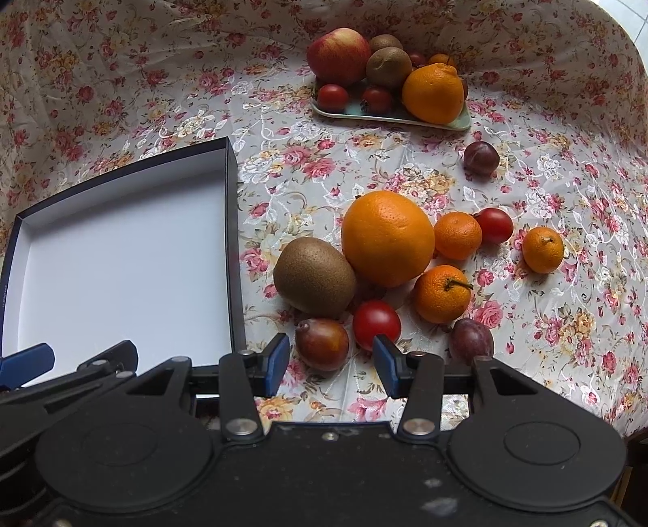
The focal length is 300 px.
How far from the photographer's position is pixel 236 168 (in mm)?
266

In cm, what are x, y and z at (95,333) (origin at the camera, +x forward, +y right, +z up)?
(21.3, -22.2, -6.3)

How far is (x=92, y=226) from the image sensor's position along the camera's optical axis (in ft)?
0.83

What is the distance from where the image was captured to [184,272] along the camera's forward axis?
23.6 cm

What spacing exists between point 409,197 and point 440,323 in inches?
4.70

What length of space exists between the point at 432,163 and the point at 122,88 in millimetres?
419

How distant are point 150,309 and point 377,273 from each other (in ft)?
0.62

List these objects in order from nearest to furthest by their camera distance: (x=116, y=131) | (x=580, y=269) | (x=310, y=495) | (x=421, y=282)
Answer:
(x=310, y=495)
(x=421, y=282)
(x=580, y=269)
(x=116, y=131)

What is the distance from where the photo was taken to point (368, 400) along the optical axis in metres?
0.20

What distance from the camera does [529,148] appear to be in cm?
29.8

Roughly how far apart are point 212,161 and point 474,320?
0.896ft

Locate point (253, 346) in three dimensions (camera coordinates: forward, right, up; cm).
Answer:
(21.7, -5.9, -6.0)

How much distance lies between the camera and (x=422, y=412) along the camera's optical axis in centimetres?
6.1

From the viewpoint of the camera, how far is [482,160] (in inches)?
10.16

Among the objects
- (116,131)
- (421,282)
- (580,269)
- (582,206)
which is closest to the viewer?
(421,282)

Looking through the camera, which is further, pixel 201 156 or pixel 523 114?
pixel 523 114

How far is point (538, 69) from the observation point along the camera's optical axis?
0.945 ft

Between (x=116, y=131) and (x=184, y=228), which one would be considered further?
(x=116, y=131)

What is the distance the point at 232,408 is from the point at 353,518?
0.126ft

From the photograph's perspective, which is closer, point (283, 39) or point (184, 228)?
point (184, 228)

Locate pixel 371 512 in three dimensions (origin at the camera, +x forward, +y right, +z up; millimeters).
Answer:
(36, 6, -39)

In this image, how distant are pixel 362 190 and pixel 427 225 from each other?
0.297 ft

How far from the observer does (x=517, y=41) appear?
0.884 feet
